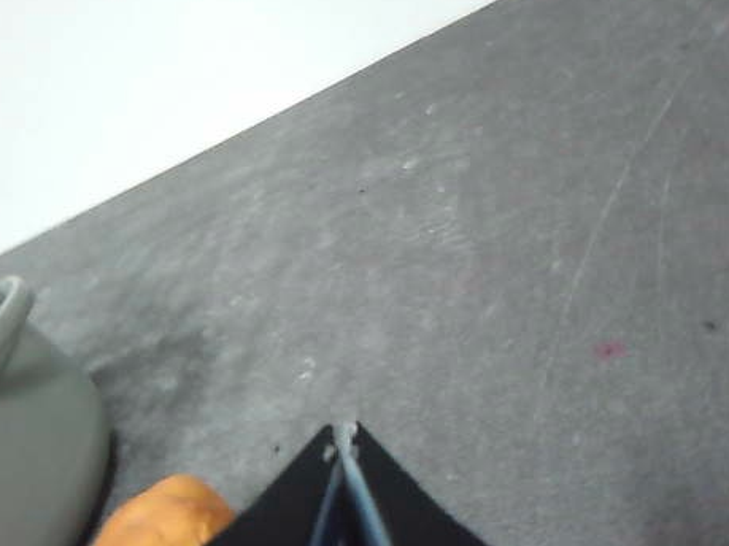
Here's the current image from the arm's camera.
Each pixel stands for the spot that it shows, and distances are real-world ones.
(1) Work out how far point <61, 230> is from point <320, 297>. Answer in a sentence.
Solution: The 3D distance between point <61, 230> and point <320, 297> comes to 0.556m.
(2) From where the camera stands, is point <397, 65> or point <61, 230> closer? Answer in a sentence.
Solution: Of point <61, 230> and point <397, 65>, the one nearer the lens is point <397, 65>.
(3) If you measured from the camera, would point <326, 511> or point <320, 297> be closer? Answer in a sentence.
Solution: In the depth comparison of point <326, 511> and point <320, 297>, the closer one is point <326, 511>.
(4) Would you say point <551, 278> lies more than 0.6m from where the camera is? (yes/no)
Solution: no
